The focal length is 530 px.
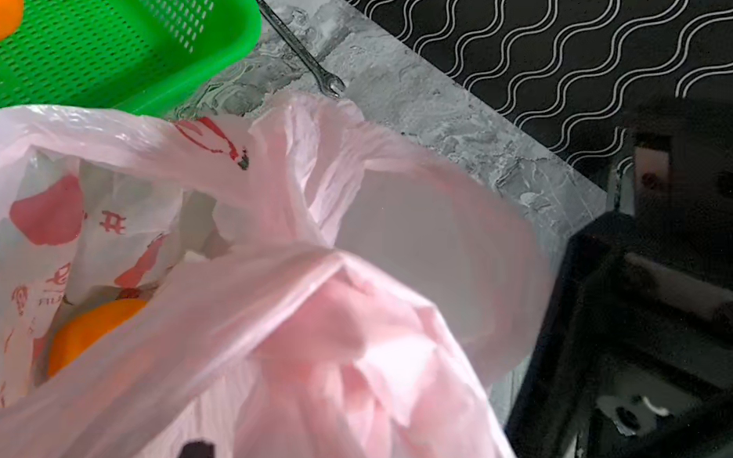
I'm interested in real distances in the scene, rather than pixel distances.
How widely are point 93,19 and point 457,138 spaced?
41.3 centimetres

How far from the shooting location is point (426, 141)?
606 mm

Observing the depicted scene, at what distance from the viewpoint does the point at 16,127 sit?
6.13 inches

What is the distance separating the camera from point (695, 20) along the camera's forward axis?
0.612m

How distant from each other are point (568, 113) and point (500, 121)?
0.310 ft

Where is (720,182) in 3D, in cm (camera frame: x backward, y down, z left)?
(-15.0, -1.2, -8.3)

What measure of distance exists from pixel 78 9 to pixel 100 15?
0.021 metres

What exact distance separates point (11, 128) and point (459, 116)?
56.0 centimetres

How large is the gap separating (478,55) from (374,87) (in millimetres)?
178

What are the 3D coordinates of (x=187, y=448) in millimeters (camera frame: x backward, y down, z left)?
(-86, 34, 30)

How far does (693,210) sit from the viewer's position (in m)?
0.158

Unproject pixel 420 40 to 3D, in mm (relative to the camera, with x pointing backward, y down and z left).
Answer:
(-727, -242, -67)

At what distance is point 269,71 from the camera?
1.762 feet

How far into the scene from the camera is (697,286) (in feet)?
0.484

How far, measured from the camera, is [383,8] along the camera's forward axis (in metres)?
0.715

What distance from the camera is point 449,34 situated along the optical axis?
0.708m

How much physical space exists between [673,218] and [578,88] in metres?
0.581

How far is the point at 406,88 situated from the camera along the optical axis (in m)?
0.636
